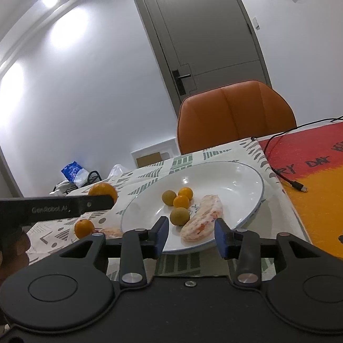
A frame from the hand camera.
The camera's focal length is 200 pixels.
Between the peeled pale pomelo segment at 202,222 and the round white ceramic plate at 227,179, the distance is 0.11 m.
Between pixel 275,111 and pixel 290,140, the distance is 0.32 m.
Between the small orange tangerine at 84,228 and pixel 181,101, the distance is 1.52 m.
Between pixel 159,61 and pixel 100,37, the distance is 0.67 m.
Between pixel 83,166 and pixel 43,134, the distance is 0.70 m.
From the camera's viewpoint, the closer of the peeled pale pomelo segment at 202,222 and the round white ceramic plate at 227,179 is the peeled pale pomelo segment.
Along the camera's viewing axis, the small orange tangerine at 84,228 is 0.33 m out.
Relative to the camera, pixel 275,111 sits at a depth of 0.67 m.
